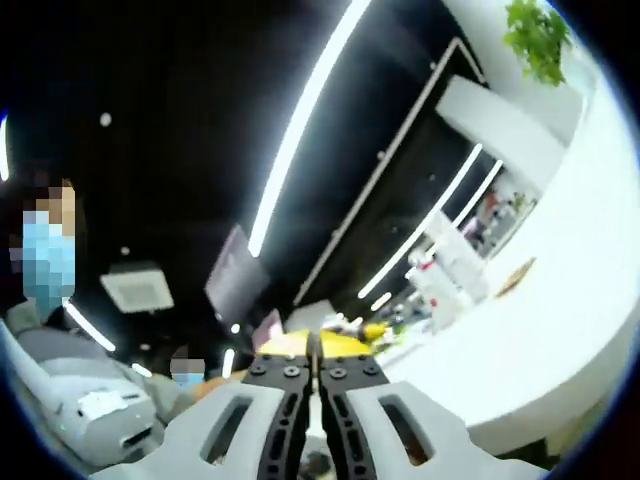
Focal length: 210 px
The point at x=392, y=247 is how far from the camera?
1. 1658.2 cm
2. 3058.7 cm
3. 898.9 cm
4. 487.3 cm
4
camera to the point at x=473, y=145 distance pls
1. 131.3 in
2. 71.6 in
1
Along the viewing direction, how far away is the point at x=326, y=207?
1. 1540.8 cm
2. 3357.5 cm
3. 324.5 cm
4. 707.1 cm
3
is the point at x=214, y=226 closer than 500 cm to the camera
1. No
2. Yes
2
